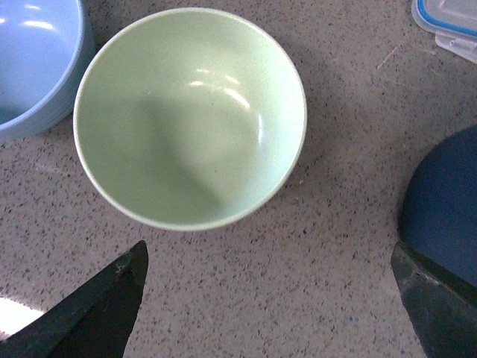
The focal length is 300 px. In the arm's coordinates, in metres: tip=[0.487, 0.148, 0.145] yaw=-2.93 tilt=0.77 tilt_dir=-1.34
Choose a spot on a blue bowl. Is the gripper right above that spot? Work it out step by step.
Blue bowl: pixel (47, 41)
Where the gripper would land: (251, 252)
Offset right in the image ~ -0.166 m
Offset up in the image ~ 0.162 m
Image right, in the arm's axes = (cos(yaw), sin(yaw)) = (cos(-2.93), sin(-2.93)) = (-0.978, -0.210)
Image up, in the arm's axes = (-sin(yaw), cos(yaw)) = (0.210, -0.978)
Move = offset right * image right + offset up * image up = -0.166 * (-0.978, -0.210) + 0.162 * (0.210, -0.978) = (0.196, -0.124) m
New position = tip + move = (0.487, 0.148) + (0.196, -0.124) = (0.683, 0.024) m
Distance to move = sqrt(0.196**2 + (-0.124)**2) = 0.232 m
Lined up (within 0.02 m)? 0.232 >= 0.02, so no
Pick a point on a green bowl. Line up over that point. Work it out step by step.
Green bowl: pixel (191, 104)
Where the gripper would land: (251, 252)
Offset right in the image ~ -0.047 m
Offset up in the image ~ 0.110 m
Image right, in the arm's axes = (cos(yaw), sin(yaw)) = (cos(-2.93), sin(-2.93)) = (-0.978, -0.210)
Image up, in the arm's axes = (-sin(yaw), cos(yaw)) = (0.210, -0.978)
Move = offset right * image right + offset up * image up = -0.047 * (-0.978, -0.210) + 0.110 * (0.210, -0.978) = (0.069, -0.098) m
New position = tip + move = (0.487, 0.148) + (0.069, -0.098) = (0.556, 0.050) m
Distance to move = sqrt(0.069**2 + (-0.098)**2) = 0.120 m
Lined up to begin with (within 0.02 m)? 0.120 >= 0.02, so no
